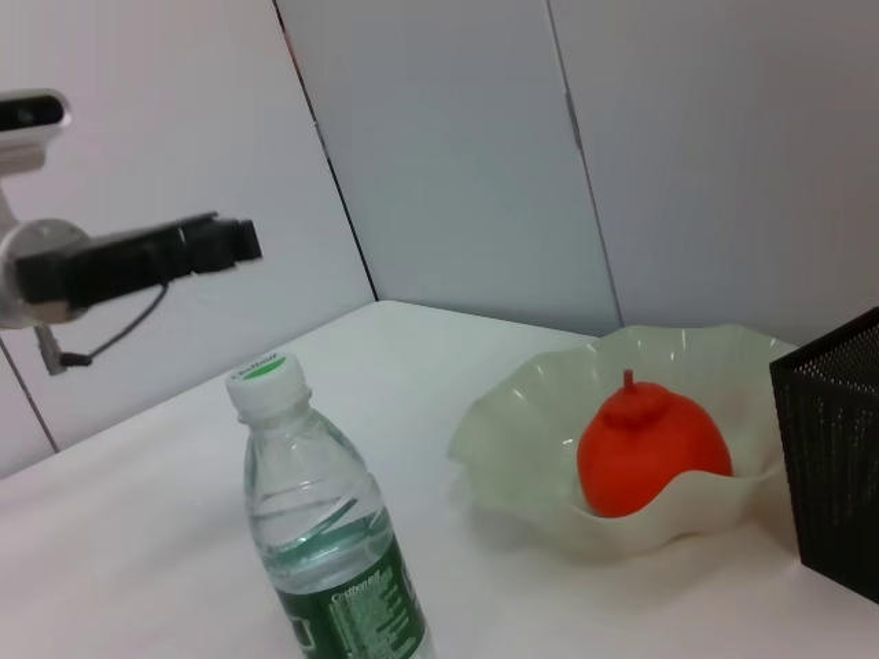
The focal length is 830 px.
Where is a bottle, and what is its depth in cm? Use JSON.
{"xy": [337, 551], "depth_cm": 36.0}
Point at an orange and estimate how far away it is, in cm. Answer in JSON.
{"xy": [653, 445], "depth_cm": 45.4}
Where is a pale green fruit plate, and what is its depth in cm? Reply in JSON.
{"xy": [515, 440], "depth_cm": 54.7}
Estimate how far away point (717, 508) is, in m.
0.423
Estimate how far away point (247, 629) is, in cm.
49.4
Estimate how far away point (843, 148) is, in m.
0.525
